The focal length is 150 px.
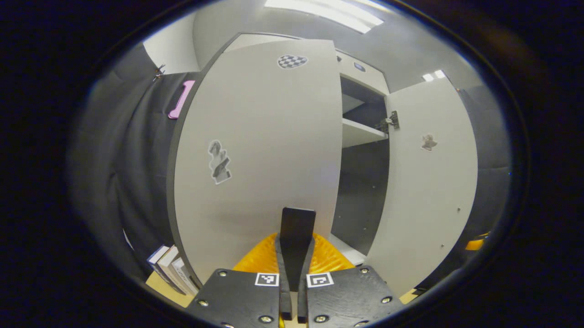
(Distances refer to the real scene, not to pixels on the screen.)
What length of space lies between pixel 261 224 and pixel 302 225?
0.231ft

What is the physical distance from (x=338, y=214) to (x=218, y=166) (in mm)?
569

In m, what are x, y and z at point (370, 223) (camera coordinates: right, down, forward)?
(0.265, 0.219, 0.396)

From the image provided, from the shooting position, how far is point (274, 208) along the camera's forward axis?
17.5 cm

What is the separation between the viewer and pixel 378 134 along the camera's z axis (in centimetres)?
35.6

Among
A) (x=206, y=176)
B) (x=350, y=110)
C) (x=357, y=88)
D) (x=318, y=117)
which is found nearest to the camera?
(x=206, y=176)

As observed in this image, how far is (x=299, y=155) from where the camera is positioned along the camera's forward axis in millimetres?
187

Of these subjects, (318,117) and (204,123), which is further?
(318,117)

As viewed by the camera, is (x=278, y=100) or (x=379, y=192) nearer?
(x=278, y=100)

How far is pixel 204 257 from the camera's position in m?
0.14

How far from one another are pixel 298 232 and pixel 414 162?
13.57 inches

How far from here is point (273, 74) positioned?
7.23 inches

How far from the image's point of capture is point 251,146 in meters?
0.17

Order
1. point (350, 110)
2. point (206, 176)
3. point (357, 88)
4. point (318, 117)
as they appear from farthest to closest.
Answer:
1. point (350, 110)
2. point (357, 88)
3. point (318, 117)
4. point (206, 176)

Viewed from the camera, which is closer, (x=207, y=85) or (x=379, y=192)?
(x=207, y=85)

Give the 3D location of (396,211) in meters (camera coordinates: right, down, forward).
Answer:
(0.294, 0.144, 0.307)

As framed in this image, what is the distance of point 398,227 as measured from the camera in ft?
0.93

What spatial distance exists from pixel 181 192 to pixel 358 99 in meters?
0.58

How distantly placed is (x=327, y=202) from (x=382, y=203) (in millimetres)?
296

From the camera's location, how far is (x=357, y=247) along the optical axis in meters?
0.42

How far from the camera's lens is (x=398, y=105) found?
11.96 inches

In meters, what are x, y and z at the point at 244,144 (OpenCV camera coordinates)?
(-0.057, -0.030, 0.170)

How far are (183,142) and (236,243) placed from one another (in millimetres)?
166
